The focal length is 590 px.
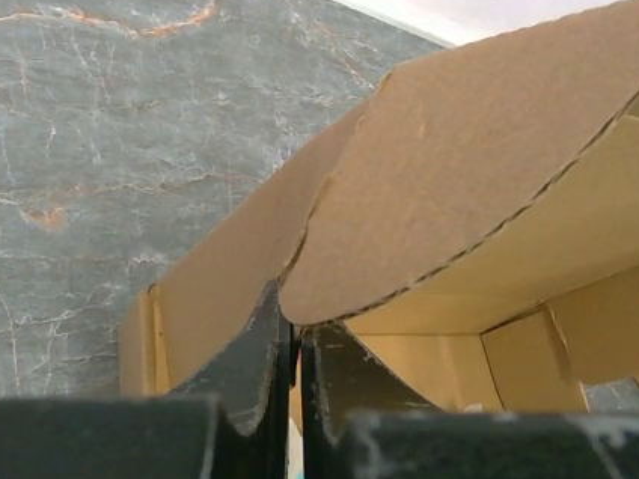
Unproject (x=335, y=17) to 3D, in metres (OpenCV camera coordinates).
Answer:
(0.014, -0.193, 0.506)

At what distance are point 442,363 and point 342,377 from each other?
1.025 feet

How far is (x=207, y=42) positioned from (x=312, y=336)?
1.179ft

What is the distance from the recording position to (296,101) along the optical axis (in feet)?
1.439

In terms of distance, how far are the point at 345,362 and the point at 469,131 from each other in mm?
43

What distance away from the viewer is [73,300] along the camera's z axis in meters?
0.299

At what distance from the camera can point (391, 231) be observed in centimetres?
10.3

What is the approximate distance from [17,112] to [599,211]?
0.300 metres

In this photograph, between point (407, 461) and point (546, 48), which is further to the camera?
point (546, 48)

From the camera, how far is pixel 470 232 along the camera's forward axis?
0.091 meters

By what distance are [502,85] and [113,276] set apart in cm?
26.4

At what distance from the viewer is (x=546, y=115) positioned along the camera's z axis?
0.088 metres

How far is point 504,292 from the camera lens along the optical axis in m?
0.325

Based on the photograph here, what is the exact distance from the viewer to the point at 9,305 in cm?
28.3

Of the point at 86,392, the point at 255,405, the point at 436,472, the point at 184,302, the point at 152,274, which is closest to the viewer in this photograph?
the point at 436,472

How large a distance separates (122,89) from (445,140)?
0.314 m

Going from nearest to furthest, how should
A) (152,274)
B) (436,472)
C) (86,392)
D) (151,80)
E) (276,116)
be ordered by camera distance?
(436,472) → (86,392) → (152,274) → (151,80) → (276,116)

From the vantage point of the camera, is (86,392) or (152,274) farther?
(152,274)

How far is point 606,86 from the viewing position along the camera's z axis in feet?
0.272

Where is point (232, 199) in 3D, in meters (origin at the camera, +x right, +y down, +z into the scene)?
(-0.055, -0.026, 0.374)

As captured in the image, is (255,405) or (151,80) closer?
(255,405)

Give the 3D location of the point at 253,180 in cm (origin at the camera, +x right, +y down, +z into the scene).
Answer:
(-4.3, -3.9, 38.9)

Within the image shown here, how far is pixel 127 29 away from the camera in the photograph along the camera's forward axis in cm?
38.9
